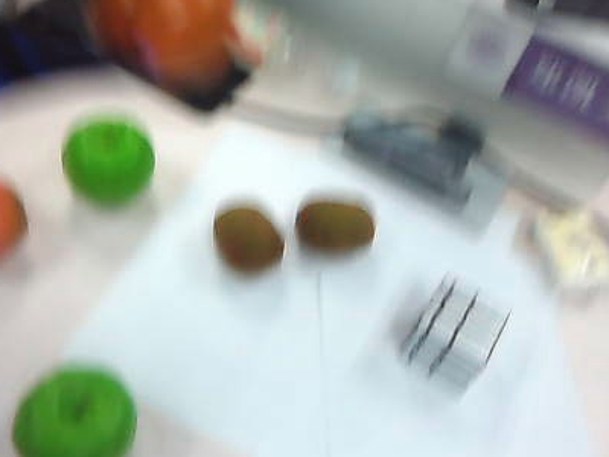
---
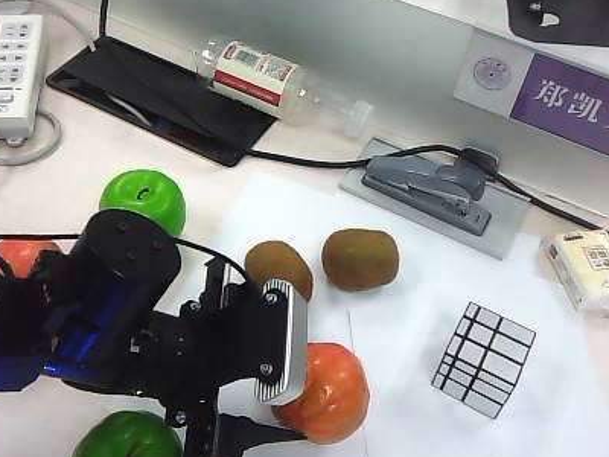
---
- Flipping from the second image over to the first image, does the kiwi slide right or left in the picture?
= left
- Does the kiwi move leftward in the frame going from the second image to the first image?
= yes
